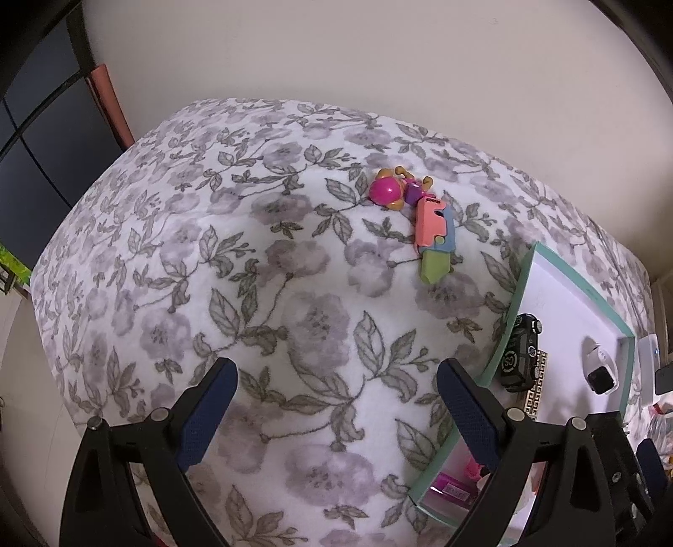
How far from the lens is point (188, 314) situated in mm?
237

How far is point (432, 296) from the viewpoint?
0.237 metres

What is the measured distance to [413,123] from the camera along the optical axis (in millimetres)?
395

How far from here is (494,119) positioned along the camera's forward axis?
0.307 m

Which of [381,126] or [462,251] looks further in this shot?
[381,126]

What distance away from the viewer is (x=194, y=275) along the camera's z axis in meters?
0.258

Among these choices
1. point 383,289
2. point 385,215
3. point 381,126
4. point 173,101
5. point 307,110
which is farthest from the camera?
point 173,101

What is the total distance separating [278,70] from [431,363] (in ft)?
2.081

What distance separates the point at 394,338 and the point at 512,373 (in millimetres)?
111

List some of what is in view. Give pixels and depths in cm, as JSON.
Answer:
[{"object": "floral cloth", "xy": [236, 294], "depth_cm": 24.6}, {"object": "pastel toy knife", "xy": [433, 240], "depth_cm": 24.4}]

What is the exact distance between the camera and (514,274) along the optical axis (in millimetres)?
245

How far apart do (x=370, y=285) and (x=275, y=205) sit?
0.154 meters

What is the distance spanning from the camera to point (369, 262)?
257mm

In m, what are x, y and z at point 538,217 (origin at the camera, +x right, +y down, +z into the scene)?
(0.297, -0.105, 0.282)

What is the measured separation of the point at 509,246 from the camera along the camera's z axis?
0.261 meters

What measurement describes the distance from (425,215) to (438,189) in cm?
7.9

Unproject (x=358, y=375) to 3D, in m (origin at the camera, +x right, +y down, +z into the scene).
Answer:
(0.019, 0.072, 0.209)

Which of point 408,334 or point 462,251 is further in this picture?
point 462,251
